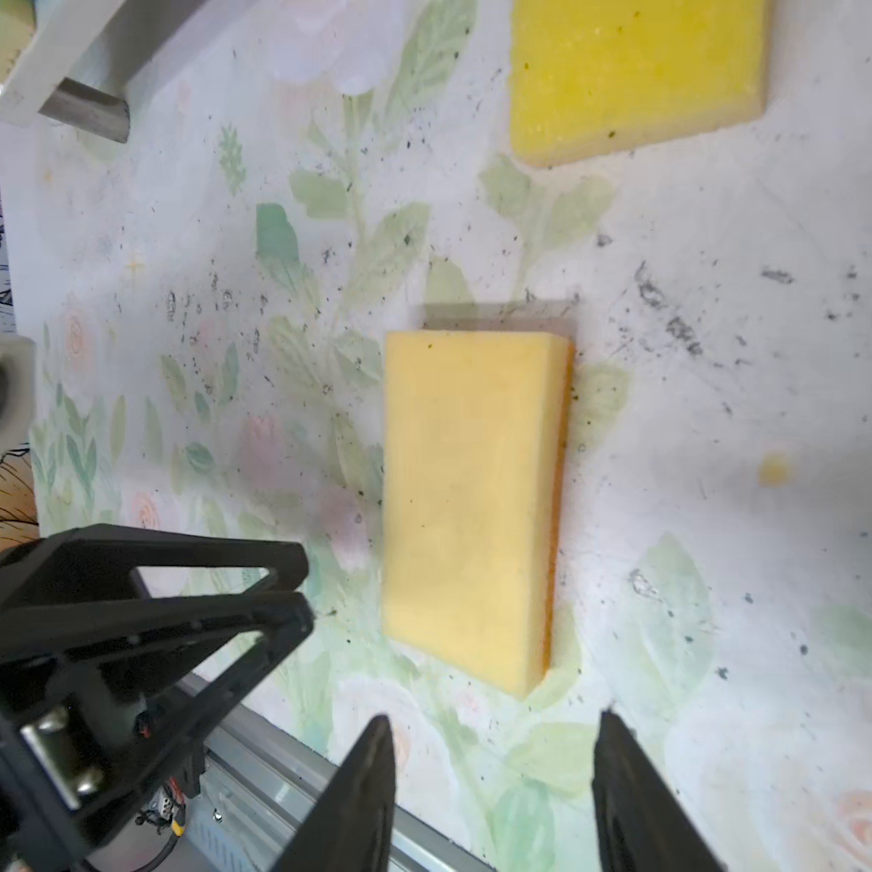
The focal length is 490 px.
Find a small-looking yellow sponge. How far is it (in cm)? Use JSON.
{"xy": [631, 74], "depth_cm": 12.9}
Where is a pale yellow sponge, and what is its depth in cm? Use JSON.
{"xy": [475, 389], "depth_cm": 16.5}
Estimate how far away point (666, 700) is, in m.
0.16
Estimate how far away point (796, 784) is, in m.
0.14
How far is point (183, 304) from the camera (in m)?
0.31
